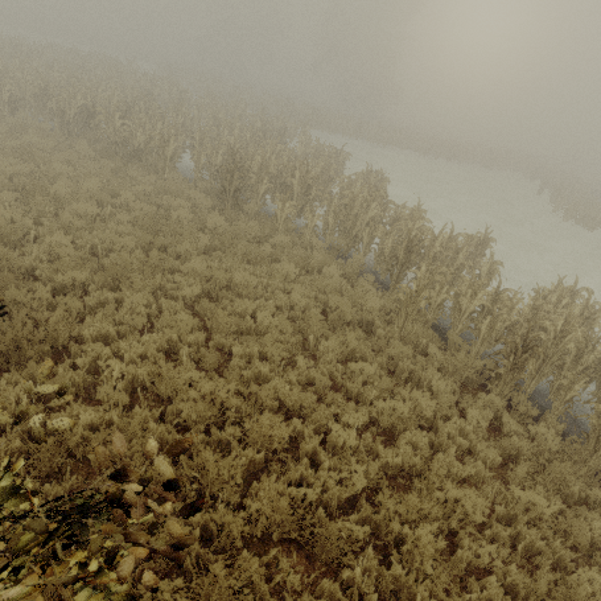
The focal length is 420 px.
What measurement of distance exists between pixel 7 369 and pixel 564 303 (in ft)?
36.0

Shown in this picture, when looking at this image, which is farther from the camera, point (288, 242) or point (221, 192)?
point (221, 192)

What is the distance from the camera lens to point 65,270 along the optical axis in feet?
27.4

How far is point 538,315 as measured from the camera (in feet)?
31.1

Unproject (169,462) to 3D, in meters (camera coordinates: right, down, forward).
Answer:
(-1.68, 2.10, 5.59)

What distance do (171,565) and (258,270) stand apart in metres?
6.76

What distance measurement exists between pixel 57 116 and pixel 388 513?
1856cm

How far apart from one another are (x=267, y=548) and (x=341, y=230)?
11.0 meters

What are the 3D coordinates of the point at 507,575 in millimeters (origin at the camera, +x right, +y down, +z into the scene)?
(2520, 3327, 5010)

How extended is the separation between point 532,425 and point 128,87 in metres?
25.0

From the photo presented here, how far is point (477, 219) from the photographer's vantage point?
22905 millimetres

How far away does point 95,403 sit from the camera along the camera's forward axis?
6.29 m

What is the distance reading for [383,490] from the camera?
543 centimetres

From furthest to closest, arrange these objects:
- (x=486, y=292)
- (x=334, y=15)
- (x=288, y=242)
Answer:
(x=334, y=15) > (x=288, y=242) > (x=486, y=292)

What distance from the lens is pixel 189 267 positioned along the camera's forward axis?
9.42 meters

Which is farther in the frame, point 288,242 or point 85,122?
point 85,122

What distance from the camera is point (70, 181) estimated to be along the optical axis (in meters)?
12.9

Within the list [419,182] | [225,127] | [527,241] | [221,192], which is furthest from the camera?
[419,182]

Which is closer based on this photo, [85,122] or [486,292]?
[486,292]

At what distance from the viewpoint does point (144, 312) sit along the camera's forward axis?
7.95 m

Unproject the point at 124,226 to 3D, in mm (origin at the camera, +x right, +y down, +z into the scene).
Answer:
(-4368, -1855, 10819)
